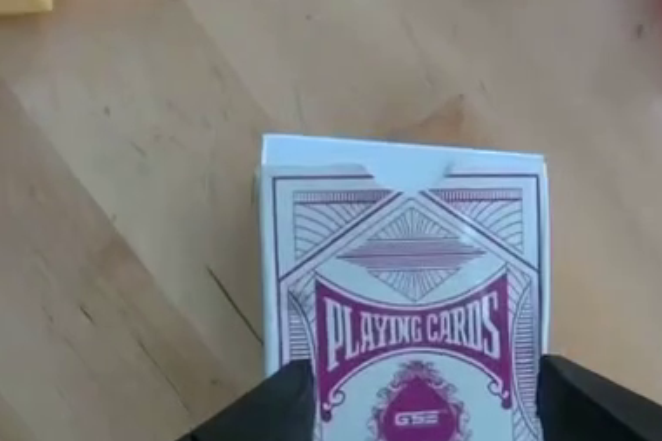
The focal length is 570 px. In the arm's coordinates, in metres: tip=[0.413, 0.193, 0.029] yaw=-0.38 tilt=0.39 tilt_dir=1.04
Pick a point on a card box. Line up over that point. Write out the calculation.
Card box: pixel (410, 373)
Going straight down, the gripper lands at: (426, 377)
Error right in the picture ≈ -0.004 m
Error up in the picture ≈ 0.002 m
Picture right, in the arm's axes = (cos(yaw), sin(yaw)) = (cos(-0.38), sin(-0.38)) = (0.929, -0.371)
Picture up, in the arm's axes = (-sin(yaw), cos(yaw)) = (0.371, 0.929)
Move = error right × picture right + error up × picture up = -0.004 × (0.929, -0.371) + 0.002 × (0.371, 0.929) = (-0.003, 0.003) m
Goal = tip + move = (0.413, 0.193) + (-0.003, 0.003) = (0.410, 0.196) m
Length of the move = √((-0.003)² + 0.003²) = 0.004 m
Already lined up (within 0.02 m)? 0.004 < 0.02, so yes
